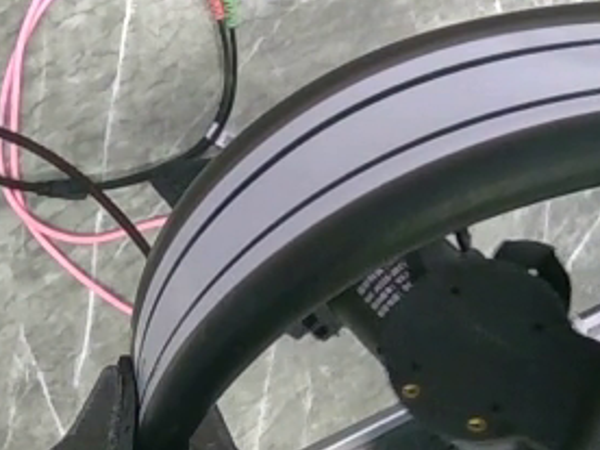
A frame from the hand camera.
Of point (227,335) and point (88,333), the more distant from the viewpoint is point (88,333).
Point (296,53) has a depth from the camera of 20.3 in.
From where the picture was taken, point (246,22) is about 19.5 in away.
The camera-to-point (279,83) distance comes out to 20.2 in.
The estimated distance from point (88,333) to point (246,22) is 7.8 in.
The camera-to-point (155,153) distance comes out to 18.7 in.
